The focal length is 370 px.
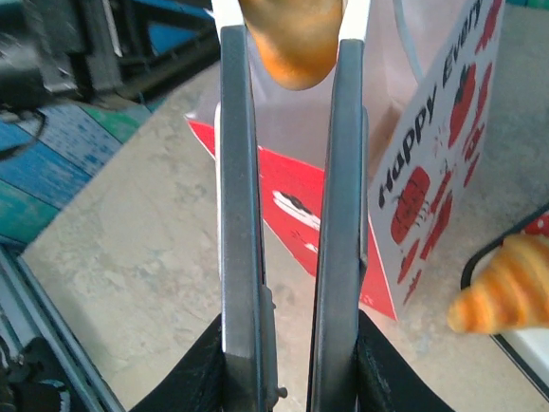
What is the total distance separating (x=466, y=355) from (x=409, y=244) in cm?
14.9

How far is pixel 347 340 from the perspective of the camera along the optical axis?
7.8 cm

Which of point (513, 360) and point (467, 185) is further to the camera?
point (467, 185)

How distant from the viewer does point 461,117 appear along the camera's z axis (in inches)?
9.95

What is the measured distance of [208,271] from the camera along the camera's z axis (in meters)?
0.465

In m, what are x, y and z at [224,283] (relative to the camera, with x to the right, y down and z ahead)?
(-0.011, 0.017, 0.082)

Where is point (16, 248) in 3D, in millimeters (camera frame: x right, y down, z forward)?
(-437, 71, 639)

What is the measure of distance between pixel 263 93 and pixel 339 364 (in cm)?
19.6

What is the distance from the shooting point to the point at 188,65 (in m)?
0.218

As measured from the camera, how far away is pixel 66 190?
2.192 ft

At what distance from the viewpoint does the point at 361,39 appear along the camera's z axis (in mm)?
101

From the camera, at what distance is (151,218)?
535mm

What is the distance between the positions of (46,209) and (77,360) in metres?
0.304

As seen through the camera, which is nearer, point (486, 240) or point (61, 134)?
point (486, 240)

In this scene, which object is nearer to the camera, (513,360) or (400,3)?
(400,3)

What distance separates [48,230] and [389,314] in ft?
1.750

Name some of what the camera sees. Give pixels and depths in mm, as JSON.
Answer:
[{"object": "croissant", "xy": [523, 285], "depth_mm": 294}]

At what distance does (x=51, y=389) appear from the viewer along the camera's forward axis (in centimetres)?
43.4
